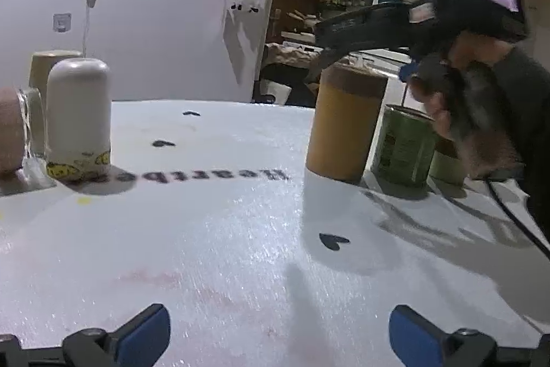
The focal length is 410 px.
Would 'it's to the right of the white bottle at (x=79, y=85)' be a correct hint for locating the beige cup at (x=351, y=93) in this photo?
Yes
If this photo were cut into a left photo and a right photo, which one, right or left, would the white bottle at (x=79, y=85) mostly be missing from?
Right
